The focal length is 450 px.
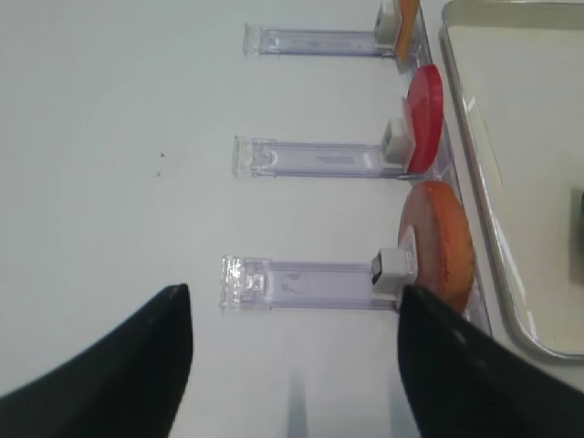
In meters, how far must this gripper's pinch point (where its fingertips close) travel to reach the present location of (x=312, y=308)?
0.202

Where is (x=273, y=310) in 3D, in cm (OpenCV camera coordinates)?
(-1.4, 7.8, 31.5)

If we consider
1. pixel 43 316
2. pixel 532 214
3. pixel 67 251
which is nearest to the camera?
pixel 43 316

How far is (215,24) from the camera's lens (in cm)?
47.7

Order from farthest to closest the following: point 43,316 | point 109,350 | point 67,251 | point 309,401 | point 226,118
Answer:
point 226,118 > point 67,251 > point 43,316 > point 309,401 > point 109,350

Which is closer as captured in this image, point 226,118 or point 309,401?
point 309,401

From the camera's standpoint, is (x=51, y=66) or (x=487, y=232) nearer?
(x=487, y=232)

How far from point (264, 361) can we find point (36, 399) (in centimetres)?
24.2

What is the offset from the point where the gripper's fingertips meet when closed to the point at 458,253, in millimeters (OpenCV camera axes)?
(86, 0, 114)

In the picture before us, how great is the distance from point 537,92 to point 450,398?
1.392ft

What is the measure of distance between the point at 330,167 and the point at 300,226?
0.210ft

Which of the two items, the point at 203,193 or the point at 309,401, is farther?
the point at 203,193

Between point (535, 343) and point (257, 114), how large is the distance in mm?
283

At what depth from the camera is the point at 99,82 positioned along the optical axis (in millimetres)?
427

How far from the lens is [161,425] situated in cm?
9.7

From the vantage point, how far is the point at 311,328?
0.309m

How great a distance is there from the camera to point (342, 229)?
351mm

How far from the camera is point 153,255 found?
0.334 metres

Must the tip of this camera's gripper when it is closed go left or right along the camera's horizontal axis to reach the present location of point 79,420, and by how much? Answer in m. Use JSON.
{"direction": "left", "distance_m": 0.030}

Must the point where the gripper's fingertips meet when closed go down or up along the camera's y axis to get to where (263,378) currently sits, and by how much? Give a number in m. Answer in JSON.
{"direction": "down", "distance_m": 0.088}

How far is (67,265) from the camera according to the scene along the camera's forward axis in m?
0.328

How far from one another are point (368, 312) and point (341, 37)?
0.961 feet

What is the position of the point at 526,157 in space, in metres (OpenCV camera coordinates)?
(0.203, -0.037, 0.390)

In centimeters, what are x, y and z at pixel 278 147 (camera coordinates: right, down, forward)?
(-1.3, -4.6, 39.2)

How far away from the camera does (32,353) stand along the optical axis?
29.4 cm

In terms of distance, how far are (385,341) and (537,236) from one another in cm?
15.1

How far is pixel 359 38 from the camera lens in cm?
46.9
